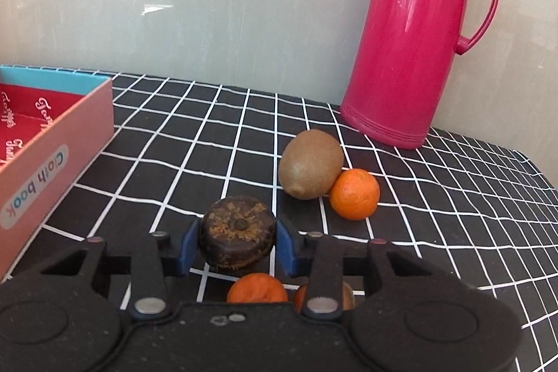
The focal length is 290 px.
To grasp the kiwi seen at [310, 166], what opening width is needed? Answer in a sentence.
For the kiwi seen at [310, 166], the width is 0.045 m.
At what distance from the camera does the orange seen at [354, 193] appear? Answer in a sentence.
Measured from the camera, the orange seen at [354, 193] is 0.197 m away.
Where along the depth axis is the kiwi seen at [310, 166], counting from the camera? Answer in a sentence.
The kiwi seen at [310, 166] has a depth from the camera of 0.206 m.
How far is the red box from where the picture was taken? Answer in a sentence.
The depth of the red box is 0.230 m.
